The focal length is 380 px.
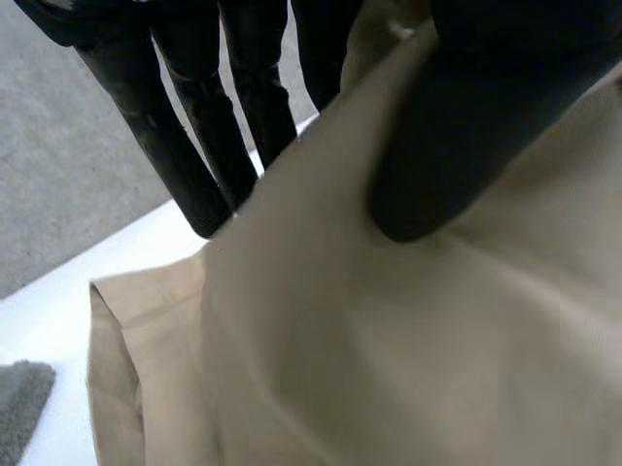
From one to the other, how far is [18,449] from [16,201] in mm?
353

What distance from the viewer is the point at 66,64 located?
18.10 inches

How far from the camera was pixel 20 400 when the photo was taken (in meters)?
0.235

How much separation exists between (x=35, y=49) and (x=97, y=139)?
4.48 inches

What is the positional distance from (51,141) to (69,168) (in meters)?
0.037

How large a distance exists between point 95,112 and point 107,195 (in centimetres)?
10.8

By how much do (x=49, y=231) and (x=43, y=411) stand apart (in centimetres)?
31.6

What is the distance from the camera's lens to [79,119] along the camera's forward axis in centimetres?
47.9

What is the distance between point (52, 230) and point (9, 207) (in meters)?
0.052

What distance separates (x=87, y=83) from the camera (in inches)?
18.82

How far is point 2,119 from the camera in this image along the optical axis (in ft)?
1.425

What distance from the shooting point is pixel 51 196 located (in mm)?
474

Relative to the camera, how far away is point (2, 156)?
0.440 metres

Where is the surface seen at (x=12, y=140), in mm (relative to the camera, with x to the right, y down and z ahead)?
(-351, -113, 443)

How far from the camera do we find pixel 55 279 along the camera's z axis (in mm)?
455

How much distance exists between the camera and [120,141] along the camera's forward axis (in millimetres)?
513

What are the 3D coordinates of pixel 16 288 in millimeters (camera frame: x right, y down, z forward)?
(-367, 65, 469)

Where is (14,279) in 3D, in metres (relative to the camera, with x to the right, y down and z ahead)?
(-0.369, 0.053, 0.468)
